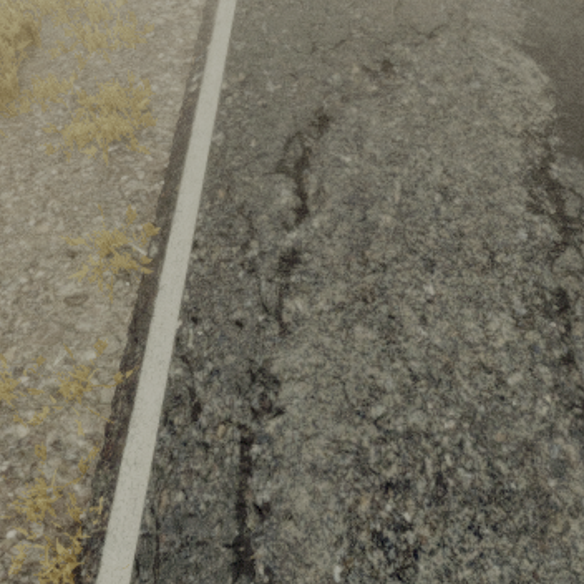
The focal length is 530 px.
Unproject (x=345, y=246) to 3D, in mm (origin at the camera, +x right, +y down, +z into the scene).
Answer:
(339, -300, 3451)

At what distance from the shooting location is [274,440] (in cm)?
284

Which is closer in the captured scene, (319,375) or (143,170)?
(319,375)

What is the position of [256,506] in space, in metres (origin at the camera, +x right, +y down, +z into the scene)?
(-0.19, 1.07, 2.68)

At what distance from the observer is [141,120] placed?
4237 millimetres

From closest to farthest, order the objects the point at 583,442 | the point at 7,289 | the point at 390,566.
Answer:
the point at 390,566, the point at 583,442, the point at 7,289

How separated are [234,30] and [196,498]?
13.0 feet

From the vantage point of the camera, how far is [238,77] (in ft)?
14.3

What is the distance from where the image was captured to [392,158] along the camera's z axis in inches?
151

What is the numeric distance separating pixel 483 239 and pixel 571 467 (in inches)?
55.2

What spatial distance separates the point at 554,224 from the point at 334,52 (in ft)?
7.53

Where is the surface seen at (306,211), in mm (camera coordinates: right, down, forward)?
(86, -553, 3608)

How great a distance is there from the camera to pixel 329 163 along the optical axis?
3.82 meters

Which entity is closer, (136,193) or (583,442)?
(583,442)

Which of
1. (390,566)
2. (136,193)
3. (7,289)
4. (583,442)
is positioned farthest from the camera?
(136,193)

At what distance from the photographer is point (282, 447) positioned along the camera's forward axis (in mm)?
2819

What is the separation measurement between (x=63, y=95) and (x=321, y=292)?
3.05m

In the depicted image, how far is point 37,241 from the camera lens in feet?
12.2

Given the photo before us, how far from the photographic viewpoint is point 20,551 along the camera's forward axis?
8.75 ft

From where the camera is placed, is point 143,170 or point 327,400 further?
point 143,170

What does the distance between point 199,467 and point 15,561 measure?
3.28 feet

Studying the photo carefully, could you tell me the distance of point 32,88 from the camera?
4.56 m

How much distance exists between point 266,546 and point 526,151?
309 centimetres
